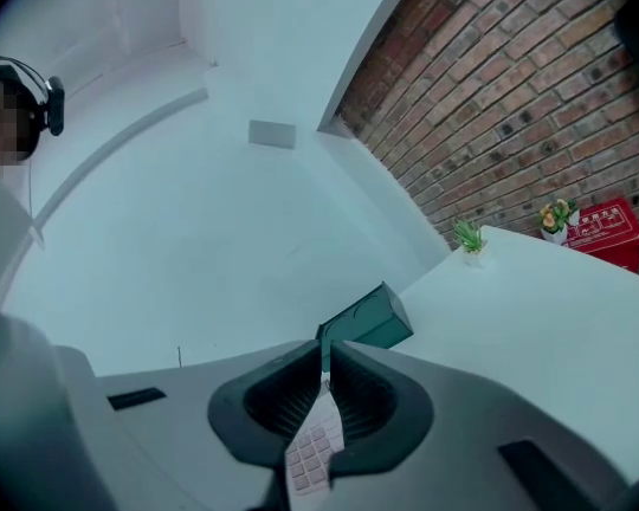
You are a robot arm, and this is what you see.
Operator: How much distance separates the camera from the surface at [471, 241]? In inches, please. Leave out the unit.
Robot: 12.3
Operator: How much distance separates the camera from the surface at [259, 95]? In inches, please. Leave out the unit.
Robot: 28.7
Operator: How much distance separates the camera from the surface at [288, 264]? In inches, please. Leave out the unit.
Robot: 30.3
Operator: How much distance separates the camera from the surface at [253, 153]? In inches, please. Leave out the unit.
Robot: 32.8
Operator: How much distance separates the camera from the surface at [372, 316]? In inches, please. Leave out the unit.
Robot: 15.6
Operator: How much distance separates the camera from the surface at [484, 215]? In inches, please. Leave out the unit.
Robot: 23.6
